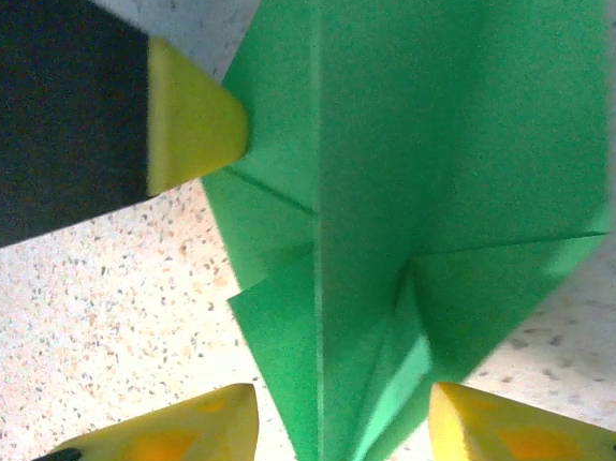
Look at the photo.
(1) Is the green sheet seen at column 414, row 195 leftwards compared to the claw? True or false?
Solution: False
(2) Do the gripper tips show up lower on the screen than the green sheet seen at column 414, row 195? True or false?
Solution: True
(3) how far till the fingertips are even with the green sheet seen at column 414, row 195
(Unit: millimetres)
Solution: 43 mm
